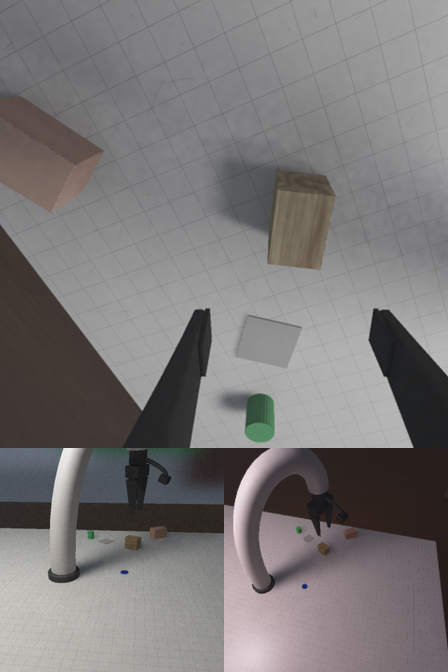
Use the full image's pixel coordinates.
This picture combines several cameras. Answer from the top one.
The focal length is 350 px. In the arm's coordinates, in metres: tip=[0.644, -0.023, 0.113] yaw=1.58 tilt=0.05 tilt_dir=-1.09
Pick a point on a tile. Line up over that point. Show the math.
Tile: pixel (268, 341)
Going straight down, the gripper lands at: (284, 225)
Error right in the image ≈ -0.008 m
Error up in the image ≈ -0.128 m
Image right, in the arm's axes = (cos(yaw), sin(yaw)) = (cos(1.58), sin(1.58)) = (-0.009, 1.000)
Image up, in the arm's axes = (-sin(yaw), cos(yaw)) = (-1.000, -0.009)
Move = error right × image right + error up × image up = -0.008 × (-0.009, 1.000) + (-0.128) × (-1.000, -0.009) = (0.128, -0.007) m
Goal = tip + move = (0.644, -0.023) + (0.128, -0.007) = (0.772, -0.030) m
Distance to move = √(0.128² + (-0.007)²) = 0.128 m
Lined up to begin with (within 0.02 m)? 0.128 ≥ 0.02, so no
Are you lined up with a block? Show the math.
Block: pixel (300, 220)
Going straight down, the gripper lands at: (284, 225)
Error right in the image ≈ 0.009 m
Error up in the image ≈ 0.003 m
Image right, in the arm's axes = (cos(yaw), sin(yaw)) = (cos(1.58), sin(1.58)) = (-0.009, 1.000)
Image up, in the arm's axes = (-sin(yaw), cos(yaw)) = (-1.000, -0.009)
Move = error right × image right + error up × image up = 0.009 × (-0.009, 1.000) + 0.003 × (-1.000, -0.009) = (-0.003, 0.009) m
Goal = tip + move = (0.644, -0.023) + (-0.003, 0.009) = (0.641, -0.014) m
Distance to move = √((-0.003)² + 0.009²) = 0.009 m
Lined up (within 0.02 m)? 0.009 < 0.02, so yes
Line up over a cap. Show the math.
Cap: pixel (260, 418)
Going straight down, the gripper lands at: (284, 225)
Error right in the image ≈ -0.014 m
Error up in the image ≈ -0.193 m
Image right, in the arm's axes = (cos(yaw), sin(yaw)) = (cos(1.58), sin(1.58)) = (-0.009, 1.000)
Image up, in the arm's axes = (-sin(yaw), cos(yaw)) = (-1.000, -0.009)
Move = error right × image right + error up × image up = -0.014 × (-0.009, 1.000) + (-0.193) × (-1.000, -0.009) = (0.193, -0.012) m
Goal = tip + move = (0.644, -0.023) + (0.193, -0.012) = (0.837, -0.035) m
Distance to move = √(0.193² + (-0.012)²) = 0.193 m
Lined up to begin with (within 0.02 m)? 0.193 ≥ 0.02, so no
